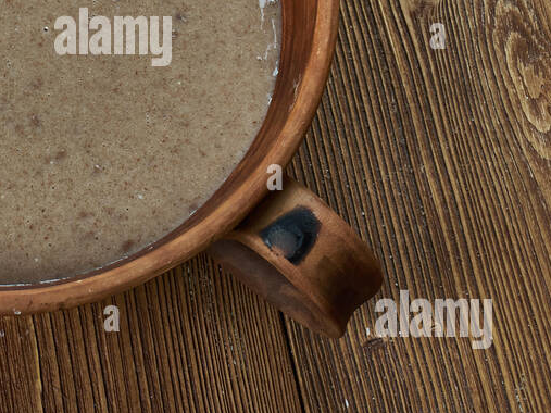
How wide is the bowl handle where the fingers would close on it in centimetres?
2.4 cm
Where along the depth axis is the bowl rim, counting from the camera in centimetres?
35.2 cm
